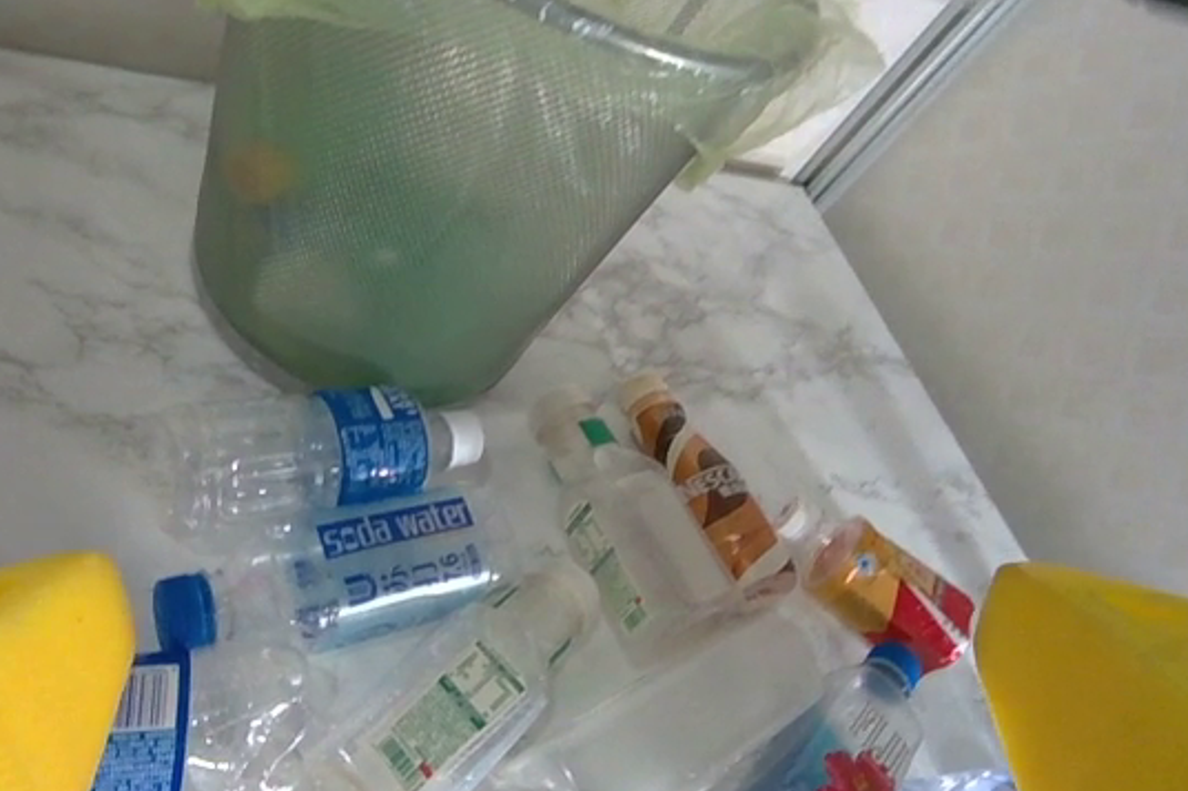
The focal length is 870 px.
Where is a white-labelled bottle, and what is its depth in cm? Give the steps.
Position in the image: (632, 535)
Edge pixels: (543, 397), (686, 627)
Span in the image = sqrt((686 - 543)^2 + (627 - 397)^2) = 271 px
True span ≈ 15.8 cm
Distance from the camera = focal length * true span / span in the image = 870 * 15.8 / 271 = 50.7 cm
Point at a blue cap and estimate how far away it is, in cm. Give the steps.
Position in the image: (185, 614)
Edge pixels: (154, 615), (213, 609)
Span in the image = sqrt((213 - 154)^2 + (615 - 609)^2) = 59 px
True span ≈ 2.5 cm
Distance from the camera = focal length * true span / span in the image = 870 * 2.5 / 59 = 36.9 cm
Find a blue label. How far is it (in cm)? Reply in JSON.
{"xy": [145, 747], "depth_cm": 30.2}
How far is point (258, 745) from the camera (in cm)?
32.5
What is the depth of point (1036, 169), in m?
0.781
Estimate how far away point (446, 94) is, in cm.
32.4
